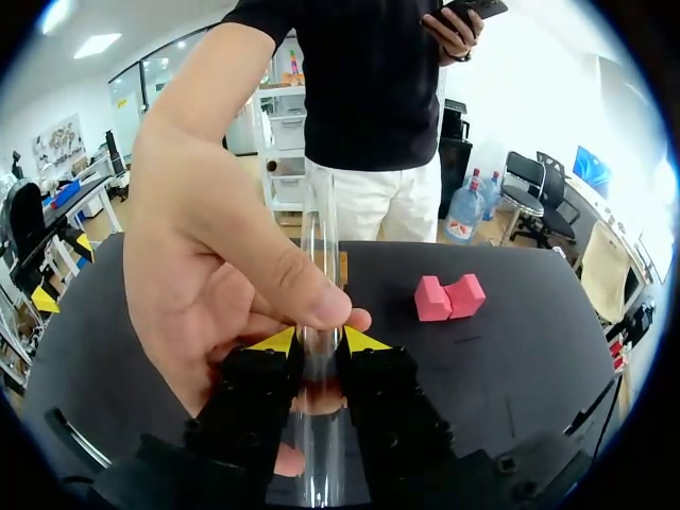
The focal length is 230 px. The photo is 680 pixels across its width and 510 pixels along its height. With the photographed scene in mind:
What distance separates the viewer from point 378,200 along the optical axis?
0.531 m

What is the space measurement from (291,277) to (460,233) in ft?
5.606

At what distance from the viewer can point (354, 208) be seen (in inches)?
21.37

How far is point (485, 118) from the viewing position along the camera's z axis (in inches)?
53.61

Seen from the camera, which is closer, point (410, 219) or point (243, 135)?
point (410, 219)

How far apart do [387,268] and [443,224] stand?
161.1cm

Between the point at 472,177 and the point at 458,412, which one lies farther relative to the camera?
the point at 472,177

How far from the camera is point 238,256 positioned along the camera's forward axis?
0.243ft

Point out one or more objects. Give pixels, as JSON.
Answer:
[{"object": "test tube", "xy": [322, 228]}]

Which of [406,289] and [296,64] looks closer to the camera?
[406,289]

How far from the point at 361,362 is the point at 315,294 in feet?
0.101

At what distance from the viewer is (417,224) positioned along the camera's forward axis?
1.850 ft

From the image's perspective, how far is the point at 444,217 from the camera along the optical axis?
67.72 inches

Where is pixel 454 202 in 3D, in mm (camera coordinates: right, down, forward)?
(946, -331, 1443)

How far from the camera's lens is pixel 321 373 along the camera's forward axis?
0.087 meters

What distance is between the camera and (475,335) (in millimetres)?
223

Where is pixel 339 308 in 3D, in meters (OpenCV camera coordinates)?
(0.005, 0.023, 0.082)
